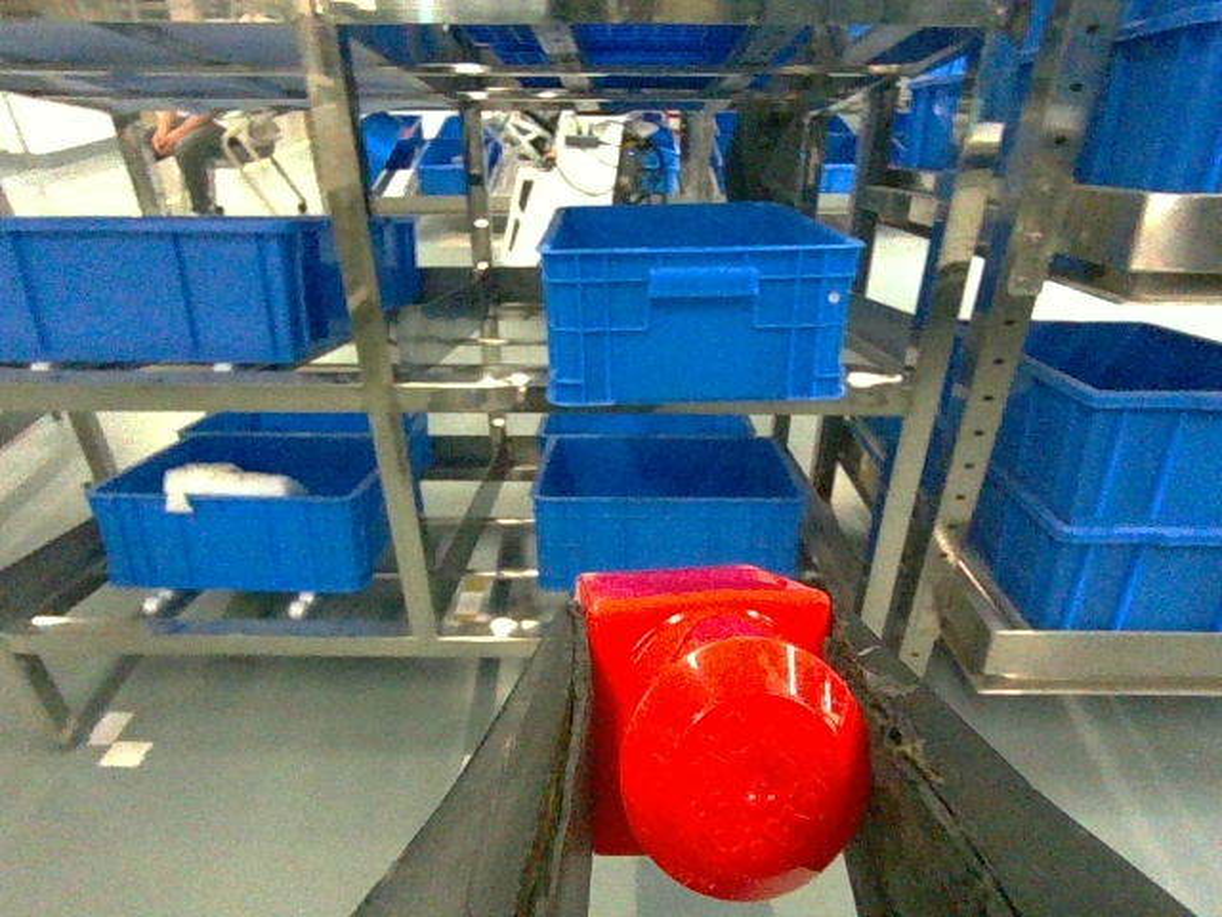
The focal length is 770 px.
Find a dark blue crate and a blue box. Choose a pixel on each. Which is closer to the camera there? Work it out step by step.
Dark blue crate: pixel (621, 501), depth ≈ 116.2 cm
Blue box: pixel (680, 300), depth ≈ 76.7 cm
Comparison: 76.7 < 116.2
Closer: blue box
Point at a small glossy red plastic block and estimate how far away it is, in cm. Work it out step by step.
Location: (732, 753)
Edge pixels: (595, 742), (864, 723)
Span in pixels = √((864 − 595)² + (742 − 723)²) = 270 px
True span ≈ 2.7 cm
Depth = focal length × true span / span in pixels = 770 × 2.7 / 270 = 7.7 cm
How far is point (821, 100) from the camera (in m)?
1.273
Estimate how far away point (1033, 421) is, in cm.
101.7
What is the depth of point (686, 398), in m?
0.817
